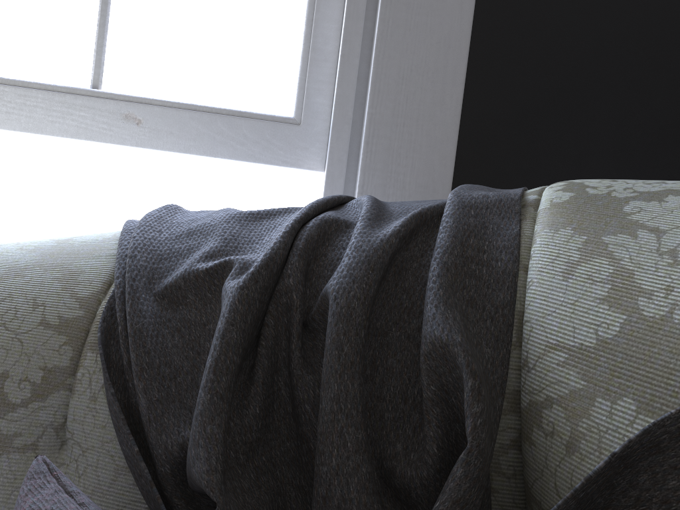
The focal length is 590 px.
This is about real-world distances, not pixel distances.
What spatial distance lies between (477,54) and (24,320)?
1.04 meters

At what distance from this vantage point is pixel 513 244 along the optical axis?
0.50 m

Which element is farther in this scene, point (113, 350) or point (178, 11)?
point (178, 11)

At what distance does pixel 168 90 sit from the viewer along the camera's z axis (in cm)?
118

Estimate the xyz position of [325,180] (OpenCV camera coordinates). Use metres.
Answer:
(-0.03, -0.16, 1.13)

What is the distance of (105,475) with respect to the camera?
50 cm

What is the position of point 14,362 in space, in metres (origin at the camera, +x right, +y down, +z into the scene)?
(-0.30, 0.09, 0.54)

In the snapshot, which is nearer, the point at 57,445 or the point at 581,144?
the point at 57,445

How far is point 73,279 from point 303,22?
0.80 metres

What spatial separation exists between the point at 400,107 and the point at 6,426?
0.84 m

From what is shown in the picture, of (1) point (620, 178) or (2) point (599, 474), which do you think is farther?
(1) point (620, 178)

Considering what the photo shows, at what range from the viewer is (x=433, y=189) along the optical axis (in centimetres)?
111

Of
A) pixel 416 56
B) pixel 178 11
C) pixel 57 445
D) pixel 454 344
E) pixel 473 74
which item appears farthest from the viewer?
pixel 473 74

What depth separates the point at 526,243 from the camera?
0.50 m

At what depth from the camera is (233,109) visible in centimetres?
117

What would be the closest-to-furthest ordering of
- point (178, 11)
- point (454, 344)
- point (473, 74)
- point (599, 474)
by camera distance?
1. point (599, 474)
2. point (454, 344)
3. point (178, 11)
4. point (473, 74)

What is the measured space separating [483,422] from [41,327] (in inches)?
16.3

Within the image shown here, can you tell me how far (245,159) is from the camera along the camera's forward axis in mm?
1166

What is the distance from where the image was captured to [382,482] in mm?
452

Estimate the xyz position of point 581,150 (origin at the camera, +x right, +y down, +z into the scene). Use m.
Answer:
(0.52, -0.25, 1.27)

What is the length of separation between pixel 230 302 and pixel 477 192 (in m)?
0.26

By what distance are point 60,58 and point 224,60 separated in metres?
0.32

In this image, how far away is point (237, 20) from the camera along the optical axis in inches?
46.5
